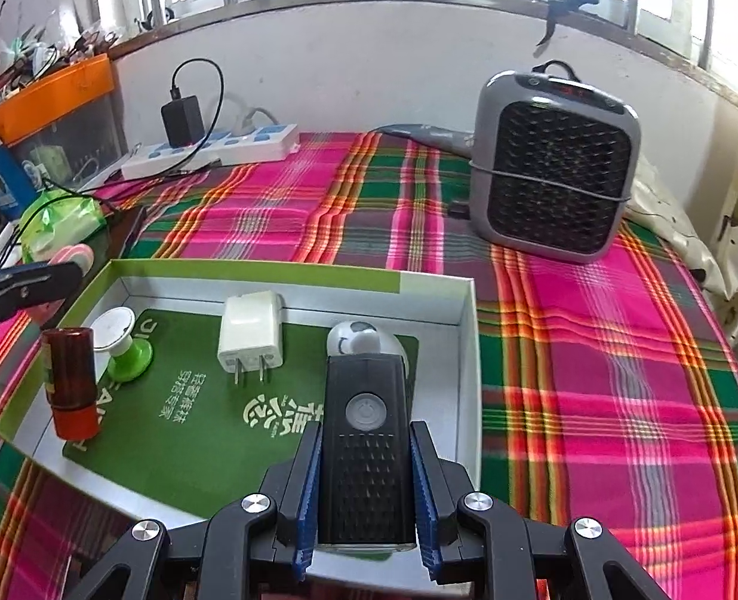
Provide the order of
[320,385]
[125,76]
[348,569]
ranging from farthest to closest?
[125,76]
[320,385]
[348,569]

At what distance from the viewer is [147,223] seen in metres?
0.310

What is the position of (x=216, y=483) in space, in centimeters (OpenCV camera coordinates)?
(-6.8, 8.0, 13.9)

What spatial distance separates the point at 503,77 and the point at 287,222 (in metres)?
0.195

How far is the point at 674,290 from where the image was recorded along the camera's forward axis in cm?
23.9

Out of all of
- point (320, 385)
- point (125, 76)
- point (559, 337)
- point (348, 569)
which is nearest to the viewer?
point (348, 569)

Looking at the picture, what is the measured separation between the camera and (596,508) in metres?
0.124

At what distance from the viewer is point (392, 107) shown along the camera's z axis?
454 mm

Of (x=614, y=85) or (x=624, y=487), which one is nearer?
(x=624, y=487)

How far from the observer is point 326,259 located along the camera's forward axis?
0.838ft

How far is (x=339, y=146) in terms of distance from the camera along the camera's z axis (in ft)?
1.421

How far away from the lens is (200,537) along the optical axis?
63mm

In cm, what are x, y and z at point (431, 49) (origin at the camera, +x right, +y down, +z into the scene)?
(8.1, -32.5, 39.0)

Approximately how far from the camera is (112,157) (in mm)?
517

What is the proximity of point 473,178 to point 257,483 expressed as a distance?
23.1 centimetres

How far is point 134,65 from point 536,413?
72.5 cm

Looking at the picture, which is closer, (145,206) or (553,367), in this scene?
(553,367)

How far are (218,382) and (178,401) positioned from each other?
0.081ft

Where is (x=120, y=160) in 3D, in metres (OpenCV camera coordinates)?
(-0.449, -0.270, 0.527)

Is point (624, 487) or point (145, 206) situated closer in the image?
point (624, 487)

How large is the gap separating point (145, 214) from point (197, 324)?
198 mm

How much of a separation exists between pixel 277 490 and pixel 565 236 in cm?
24.1

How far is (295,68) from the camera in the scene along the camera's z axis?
1.433 feet
